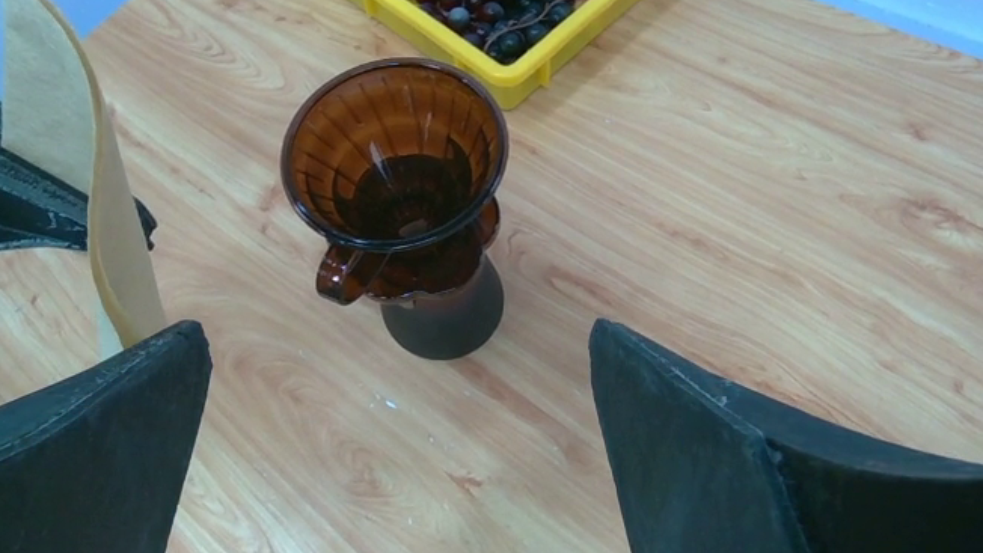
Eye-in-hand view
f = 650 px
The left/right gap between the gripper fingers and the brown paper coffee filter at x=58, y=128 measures 7.8 centimeters to the left.
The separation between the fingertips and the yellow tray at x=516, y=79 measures 38.8 centimeters.
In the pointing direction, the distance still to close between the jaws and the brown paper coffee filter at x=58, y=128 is 4.3 centimeters.
